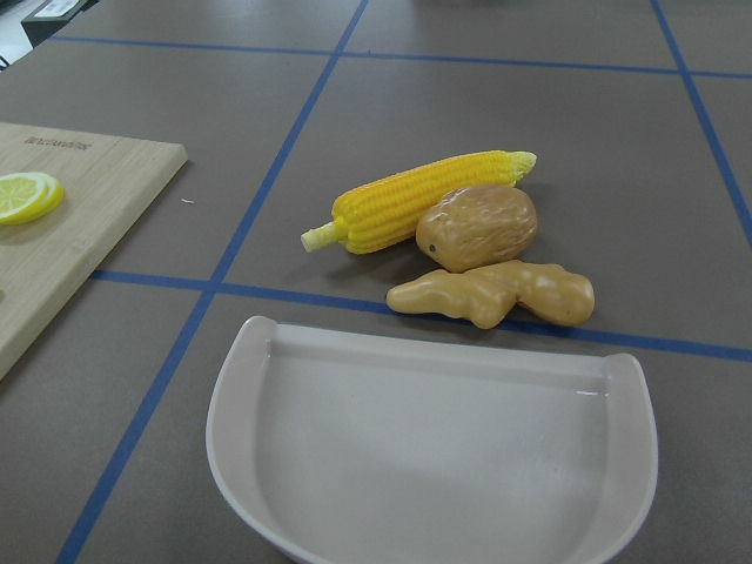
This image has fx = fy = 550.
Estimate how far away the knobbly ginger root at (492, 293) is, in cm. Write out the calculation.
Physical size ≈ 13.2 cm
Endpoints: (386, 298), (592, 290)
Apparent size = √((592 − 386)² + (298 − 290)²) = 206 px
Distance from the camera = focal length × physical size ÷ apparent size = 550 × 13.2 ÷ 206 = 35.2 cm
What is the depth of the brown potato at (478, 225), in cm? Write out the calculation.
Physical size ≈ 8.5 cm
Endpoints: (417, 242), (534, 211)
Apparent size = √((534 − 417)² + (242 − 211)²) = 121 px
Distance from the camera = focal length × physical size ÷ apparent size = 550 × 8.5 ÷ 121 = 38.6 cm
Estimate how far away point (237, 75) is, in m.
0.62
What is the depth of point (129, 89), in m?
0.61
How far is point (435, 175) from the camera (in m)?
0.41
